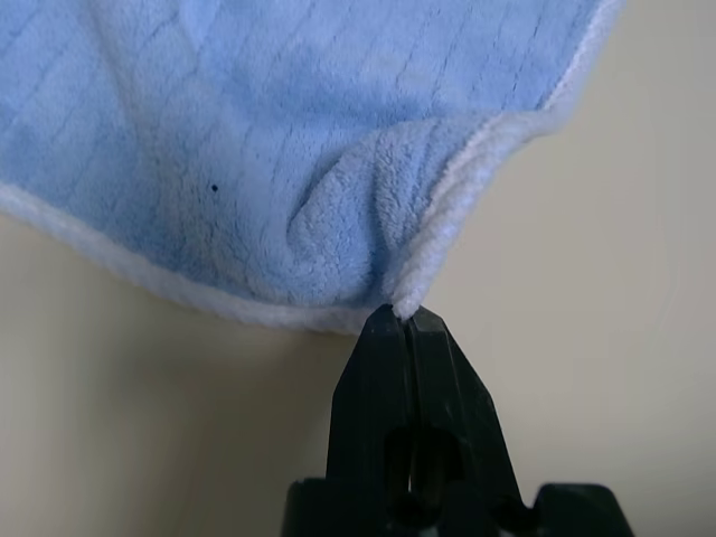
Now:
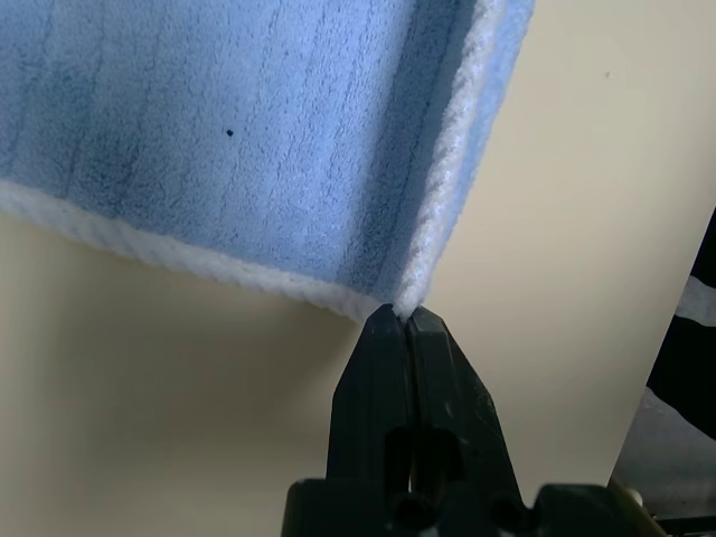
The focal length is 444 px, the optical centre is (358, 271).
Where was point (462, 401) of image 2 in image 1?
on the gripper
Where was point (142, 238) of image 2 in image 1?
moved
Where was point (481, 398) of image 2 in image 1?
on the gripper
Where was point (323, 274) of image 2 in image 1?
hidden
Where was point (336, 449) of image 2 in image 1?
on the gripper
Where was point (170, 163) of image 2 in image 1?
hidden
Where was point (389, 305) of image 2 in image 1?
on the gripper
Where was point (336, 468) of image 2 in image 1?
on the gripper
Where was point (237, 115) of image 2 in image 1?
hidden
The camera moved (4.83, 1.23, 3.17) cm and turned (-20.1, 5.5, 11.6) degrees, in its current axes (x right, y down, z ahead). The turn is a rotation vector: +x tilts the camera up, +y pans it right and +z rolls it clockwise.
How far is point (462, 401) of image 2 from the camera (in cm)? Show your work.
In image 1: it moves with the camera, so can't triangulate
Estimated depth ≈ 7.7 cm
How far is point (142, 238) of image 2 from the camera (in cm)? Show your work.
In image 1: it moved, so can't triangulate
Estimated depth ≈ 11.5 cm
